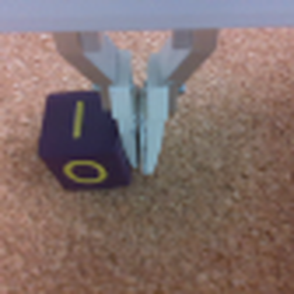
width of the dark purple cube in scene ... 33 millimeters
